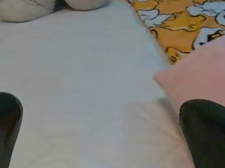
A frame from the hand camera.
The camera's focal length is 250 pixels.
The point at (33, 33) lies at roughly 0.83 m from the camera.
The depth of the point at (181, 14) is 0.82 m.
The camera sees the point at (217, 128) at a depth of 0.08 m.
The estimated depth of the point at (17, 0) from the camera is 0.97 m.
The point at (47, 11) is more remote from the camera than the point at (22, 29) by 0.15 m.
From the viewpoint of this photo, the point at (138, 4) is 0.97 m away.
